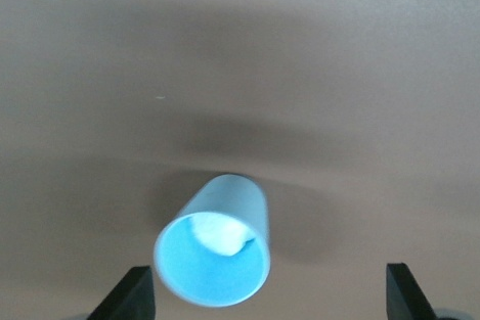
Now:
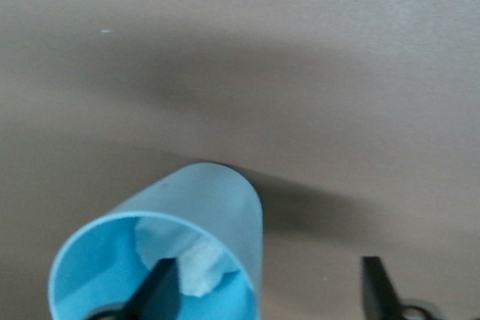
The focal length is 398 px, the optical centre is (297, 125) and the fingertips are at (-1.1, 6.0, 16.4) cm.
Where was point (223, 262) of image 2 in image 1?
[244, 234]
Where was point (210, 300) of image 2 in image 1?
[237, 257]
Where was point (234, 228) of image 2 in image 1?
[252, 216]
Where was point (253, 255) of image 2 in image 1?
[264, 230]
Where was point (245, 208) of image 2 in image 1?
[257, 203]
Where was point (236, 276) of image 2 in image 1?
[252, 242]
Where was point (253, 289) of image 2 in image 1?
[265, 247]
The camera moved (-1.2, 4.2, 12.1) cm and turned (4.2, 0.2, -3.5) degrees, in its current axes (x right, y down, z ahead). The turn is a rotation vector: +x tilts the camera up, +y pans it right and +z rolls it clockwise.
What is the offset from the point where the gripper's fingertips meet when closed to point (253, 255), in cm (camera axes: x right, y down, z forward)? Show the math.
Same point in image 1: (264, 230)
Lens distortion: small
Corrected for the turn = (264, 230) rotated by (-4.2, -0.2, 3.5) degrees = (254, 260)
Parallax in y = 260 - 255 = 5 px, too small to triangulate
Estimated depth: about 15.9 cm
Right of the camera = (x - centre x) * depth / focal length = (253 - 297) * 15.9 / 398 = -1.8 cm
Down from the camera = (y - centre y) * depth / focal length = (255 - 125) * 15.9 / 398 = 5.2 cm
From the fingertips = (right, down, depth) - fingertips = (-1.8, 5.2, 15.9) - (-1.1, 6.0, 16.4) = (-0.7, -0.8, -0.5) cm
Between the fingers? yes
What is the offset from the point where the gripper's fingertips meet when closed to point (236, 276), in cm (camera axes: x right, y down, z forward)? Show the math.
Same point in image 1: (252, 242)
Lens distortion: small
Corrected for the turn = (252, 242) rotated by (-4.2, -0.2, 3.5) degrees = (241, 271)
Parallax in x = 241 - 236 = 5 px, too small to triangulate
Estimated depth: about 19.3 cm
Right of the camera = (x - centre x) * depth / focal length = (236 - 297) * 19.3 / 398 = -3.0 cm
Down from the camera = (y - centre y) * depth / focal length = (276 - 125) * 19.3 / 398 = 7.3 cm
From the fingertips = (right, down, depth) - fingertips = (-3.0, 7.3, 19.3) - (-1.1, 6.0, 16.4) = (-1.9, 1.3, 2.9) cm
Between the fingers? no
